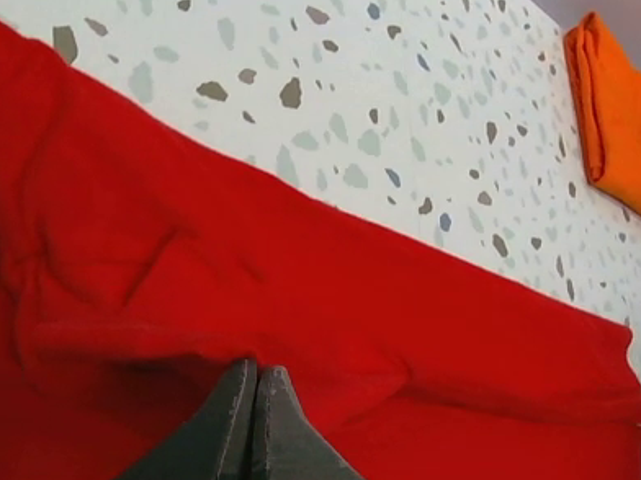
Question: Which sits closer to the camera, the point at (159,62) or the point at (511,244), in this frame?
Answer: That would be the point at (159,62).

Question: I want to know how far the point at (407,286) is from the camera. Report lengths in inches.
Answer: That's 15.6 inches.

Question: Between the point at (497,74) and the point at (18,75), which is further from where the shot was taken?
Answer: The point at (497,74) is more distant.

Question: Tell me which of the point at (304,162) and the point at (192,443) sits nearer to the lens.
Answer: The point at (192,443).

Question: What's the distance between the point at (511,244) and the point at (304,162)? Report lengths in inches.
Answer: ~8.7 inches

